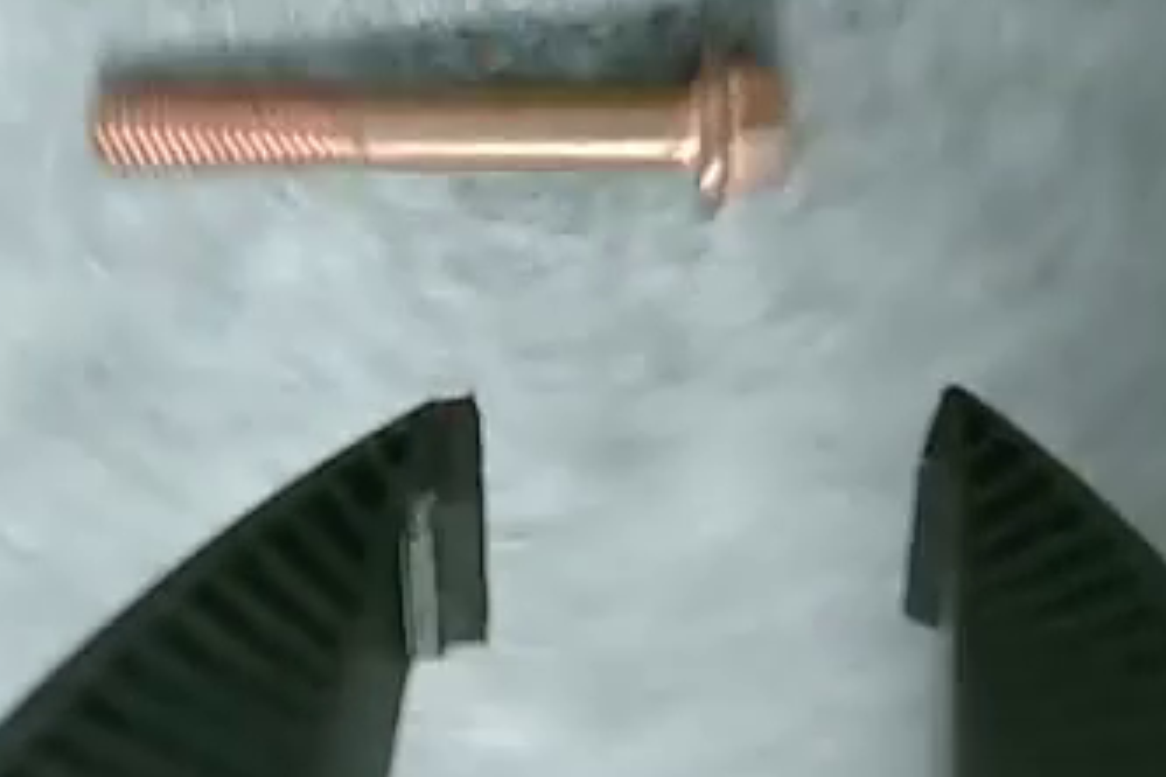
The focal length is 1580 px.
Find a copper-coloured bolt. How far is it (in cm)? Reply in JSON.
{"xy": [716, 127], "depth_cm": 17.7}
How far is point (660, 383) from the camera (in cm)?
19.9
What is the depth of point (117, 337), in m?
0.192
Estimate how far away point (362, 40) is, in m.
0.175
